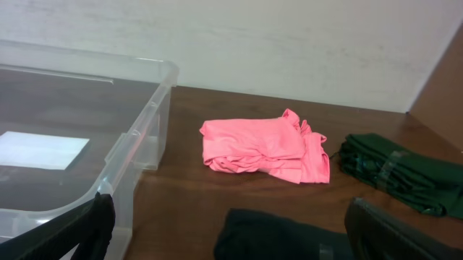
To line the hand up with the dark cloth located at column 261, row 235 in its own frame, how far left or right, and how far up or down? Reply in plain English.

In the end effector's frame, pointing the fingers straight at the dark cloth located at column 261, row 235 calls for a shift of 3.3 cm to the right and 13.5 cm down.

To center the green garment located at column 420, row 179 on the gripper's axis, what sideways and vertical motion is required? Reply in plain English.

In the tool frame, pointing the fingers straight at the green garment located at column 420, row 179 calls for a shift of 26.9 cm to the right and 13.1 cm down.

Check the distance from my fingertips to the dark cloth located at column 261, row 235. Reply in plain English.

The gap between the jaw tips and the dark cloth located at column 261, row 235 is about 17.5 cm.

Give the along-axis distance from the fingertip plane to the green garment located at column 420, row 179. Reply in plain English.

Along where the gripper points, the separation between its tips and the green garment located at column 420, row 179 is 20.0 cm.

